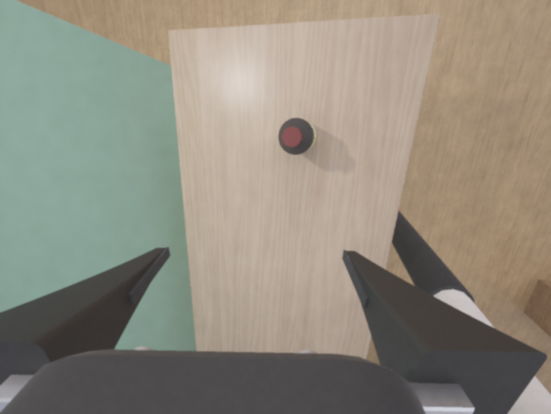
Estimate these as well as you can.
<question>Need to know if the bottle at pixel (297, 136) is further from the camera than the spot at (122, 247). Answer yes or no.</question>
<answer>No.</answer>
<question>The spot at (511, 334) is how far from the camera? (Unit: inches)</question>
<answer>45.8in.</answer>
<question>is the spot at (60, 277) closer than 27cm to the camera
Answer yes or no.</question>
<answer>No.</answer>
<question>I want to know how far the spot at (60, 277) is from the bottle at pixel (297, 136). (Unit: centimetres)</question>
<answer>61.7cm.</answer>
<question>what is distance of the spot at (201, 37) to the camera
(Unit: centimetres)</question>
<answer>47.0cm.</answer>
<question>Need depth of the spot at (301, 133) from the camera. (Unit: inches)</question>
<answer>14.1in.</answer>
